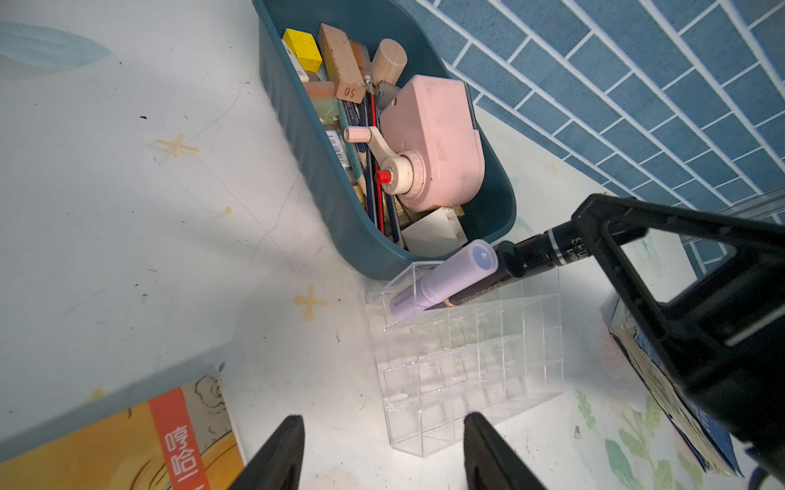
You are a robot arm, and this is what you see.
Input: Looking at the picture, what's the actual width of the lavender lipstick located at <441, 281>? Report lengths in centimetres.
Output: 1.7
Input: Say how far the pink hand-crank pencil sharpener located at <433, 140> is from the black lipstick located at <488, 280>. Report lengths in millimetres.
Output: 103
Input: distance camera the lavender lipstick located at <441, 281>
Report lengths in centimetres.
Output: 15.6
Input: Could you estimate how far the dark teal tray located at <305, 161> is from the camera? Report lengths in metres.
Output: 0.203
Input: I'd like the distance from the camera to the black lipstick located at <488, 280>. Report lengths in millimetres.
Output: 150
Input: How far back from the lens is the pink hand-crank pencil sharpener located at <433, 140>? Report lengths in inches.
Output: 7.7
